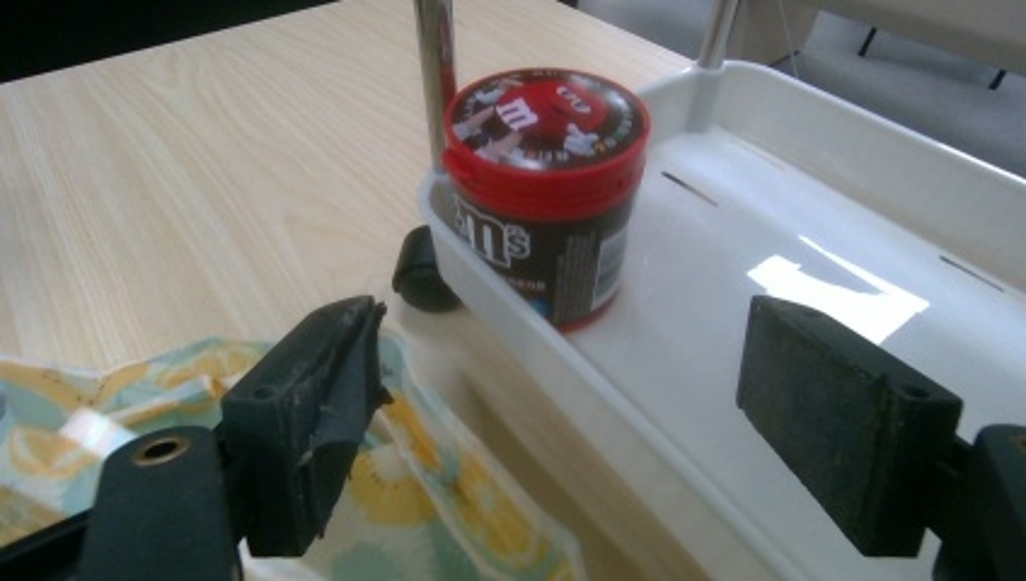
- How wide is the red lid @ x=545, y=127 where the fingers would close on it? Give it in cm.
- Approximately 5.7 centimetres
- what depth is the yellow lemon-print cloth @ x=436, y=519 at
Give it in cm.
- Approximately 16.9 centimetres
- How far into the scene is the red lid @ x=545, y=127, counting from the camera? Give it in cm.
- Approximately 15.7 centimetres
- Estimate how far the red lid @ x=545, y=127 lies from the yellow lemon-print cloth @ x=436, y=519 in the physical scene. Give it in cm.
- Approximately 12.7 centimetres
